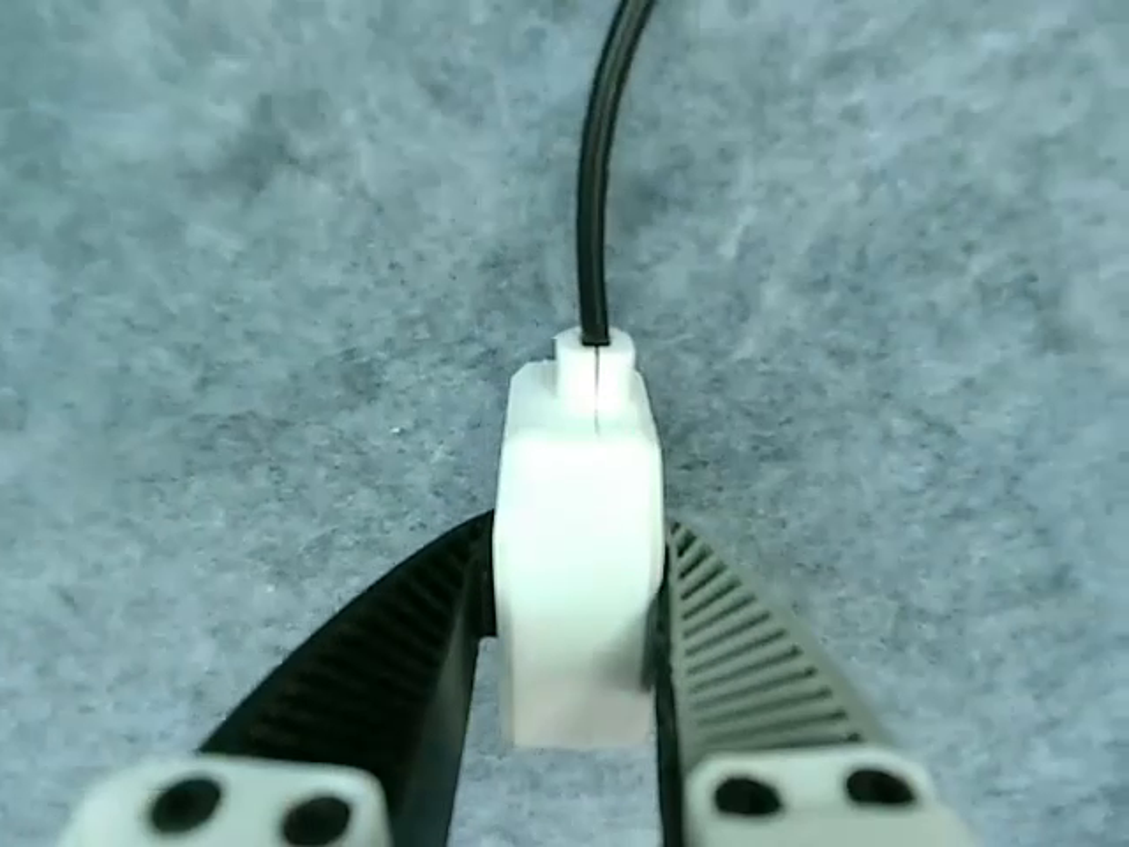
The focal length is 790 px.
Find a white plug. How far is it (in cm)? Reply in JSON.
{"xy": [579, 477], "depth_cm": 9.8}
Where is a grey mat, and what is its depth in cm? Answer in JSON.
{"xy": [214, 265], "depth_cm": 10.2}
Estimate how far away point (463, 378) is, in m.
0.112
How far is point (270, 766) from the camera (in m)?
0.076
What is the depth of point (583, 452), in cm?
9.8
